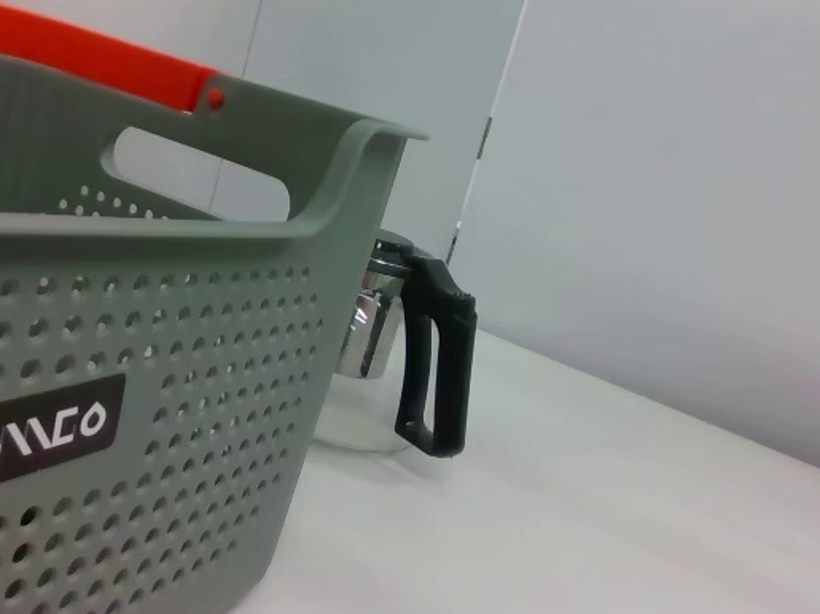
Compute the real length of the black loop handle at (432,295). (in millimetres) 108
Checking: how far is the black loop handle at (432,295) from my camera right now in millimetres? 533
